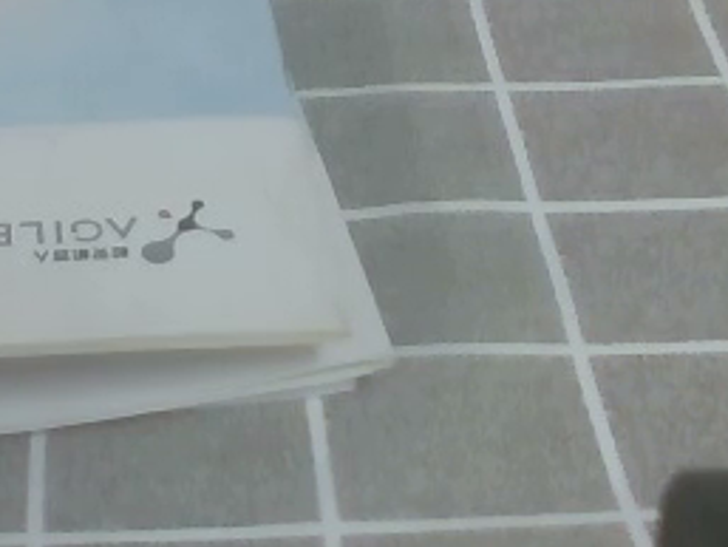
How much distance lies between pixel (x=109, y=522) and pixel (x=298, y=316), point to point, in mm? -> ~50 millimetres
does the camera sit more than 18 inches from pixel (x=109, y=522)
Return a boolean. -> false
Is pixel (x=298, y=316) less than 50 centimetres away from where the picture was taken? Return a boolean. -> true
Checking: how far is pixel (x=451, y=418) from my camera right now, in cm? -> ~29.9 centimetres
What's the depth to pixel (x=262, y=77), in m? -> ~0.348 metres
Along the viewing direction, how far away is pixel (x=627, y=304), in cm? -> ~32.3 centimetres
